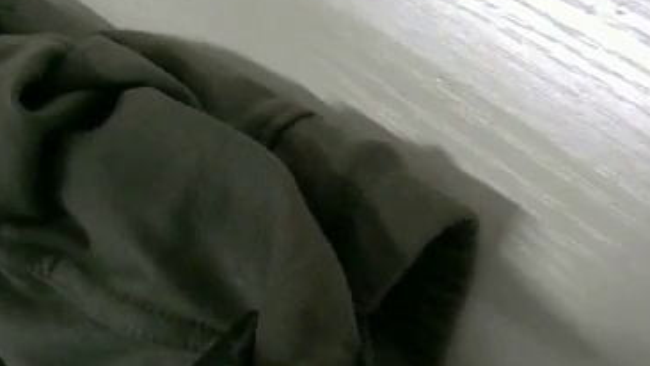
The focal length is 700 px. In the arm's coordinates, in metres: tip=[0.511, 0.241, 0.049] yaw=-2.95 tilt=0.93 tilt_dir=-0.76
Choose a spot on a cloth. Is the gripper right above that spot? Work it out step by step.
Cloth: pixel (96, 194)
Going straight down, the gripper lands at: (387, 301)
Error right in the picture ≈ -0.046 m
Error up in the picture ≈ 0.027 m
Picture right, in the arm's axes = (cos(yaw), sin(yaw)) = (cos(-2.95), sin(-2.95)) = (-0.982, -0.190)
Picture up, in the arm's axes = (-sin(yaw), cos(yaw)) = (0.190, -0.982)
Move = error right × picture right + error up × picture up = -0.046 × (-0.982, -0.190) + 0.027 × (0.190, -0.982) = (0.050, -0.018) m
Target = tip + move = (0.511, 0.241) + (0.050, -0.018) = (0.561, 0.223) m
Distance to move = √(0.050² + (-0.018)²) = 0.053 m
Lined up (within 0.02 m)? 0.053 ≥ 0.02, so no
